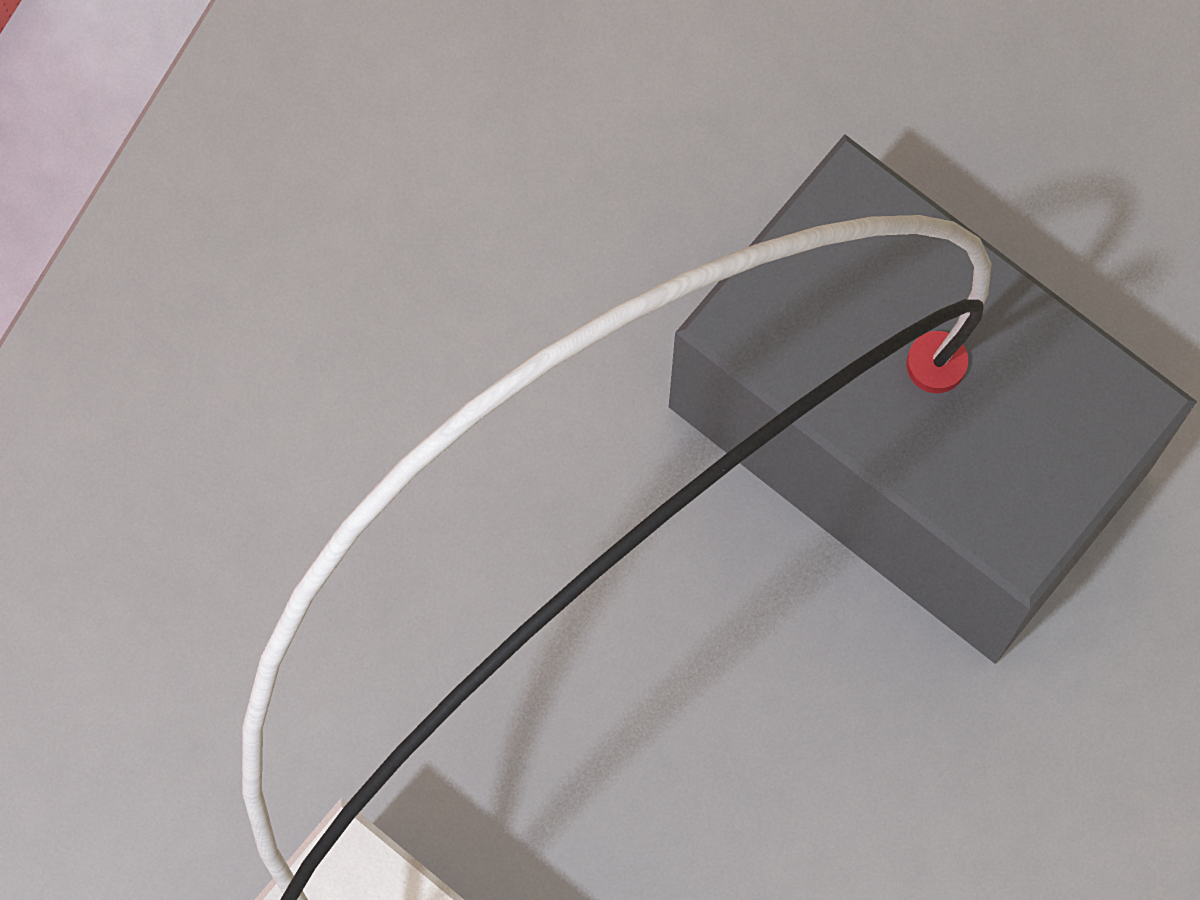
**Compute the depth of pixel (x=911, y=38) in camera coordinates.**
Approximately 0.955 m.

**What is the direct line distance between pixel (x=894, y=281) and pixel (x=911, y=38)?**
Approximately 0.131 m.

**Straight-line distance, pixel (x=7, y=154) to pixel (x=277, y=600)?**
Approximately 0.921 m.

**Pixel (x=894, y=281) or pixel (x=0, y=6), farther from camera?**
Pixel (x=0, y=6).

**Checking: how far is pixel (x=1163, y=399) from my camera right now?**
Approximately 0.844 m.

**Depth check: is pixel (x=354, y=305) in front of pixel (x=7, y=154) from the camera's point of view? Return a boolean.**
True

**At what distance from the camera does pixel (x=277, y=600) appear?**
Approximately 0.908 m.

